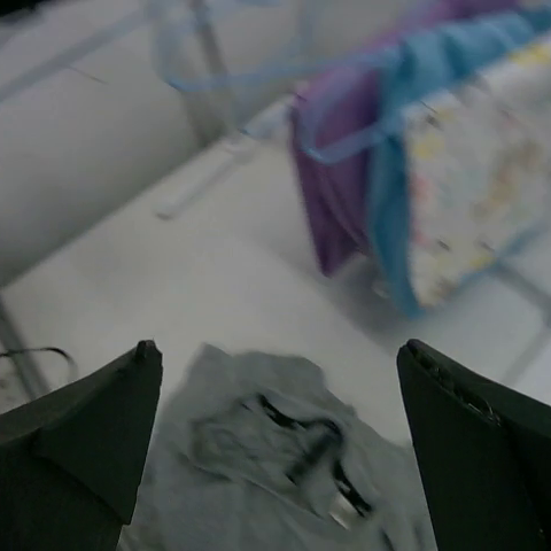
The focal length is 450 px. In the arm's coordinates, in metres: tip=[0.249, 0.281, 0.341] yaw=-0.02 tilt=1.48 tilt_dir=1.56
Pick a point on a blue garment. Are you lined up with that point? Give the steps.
Blue garment: at (437, 57)
Going straight down, the gripper lands at: (343, 506)
Error right in the picture ≈ 0.101 m
Error up in the picture ≈ 0.223 m
Picture right, in the arm's axes = (cos(yaw), sin(yaw)) = (cos(-0.02), sin(-0.02)) = (1.000, -0.020)
Picture up, in the arm's axes = (-sin(yaw), cos(yaw)) = (0.020, 1.000)
Move = error right · picture right + error up · picture up = 0.101 · (1.000, -0.020) + 0.223 · (0.020, 1.000) = (0.105, 0.221) m
New position = tip + move = (0.249, 0.281) + (0.105, 0.221) = (0.354, 0.502) m
Distance to move = √(0.105² + 0.221²) = 0.245 m
Lined up (within 0.02 m)? 0.245 ≥ 0.02, so no
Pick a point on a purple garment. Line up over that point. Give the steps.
Purple garment: at (333, 188)
Going straight down, the gripper lands at: (343, 506)
Error right in the picture ≈ 0.021 m (measured parallel to the ground, though from here the point appears left of the landing spot)
Error up in the picture ≈ 0.239 m
Picture right, in the arm's axes = (cos(yaw), sin(yaw)) = (cos(-0.02), sin(-0.02)) = (1.000, -0.020)
Picture up, in the arm's axes = (-sin(yaw), cos(yaw)) = (0.020, 1.000)
Move = error right · picture right + error up · picture up = 0.021 · (1.000, -0.020) + 0.239 · (0.020, 1.000) = (0.026, 0.239) m
New position = tip + move = (0.249, 0.281) + (0.026, 0.239) = (0.275, 0.520) m
Distance to move = √(0.026² + 0.239²) = 0.240 m
Lined up already (within 0.02 m)? 0.240 ≥ 0.02, so no
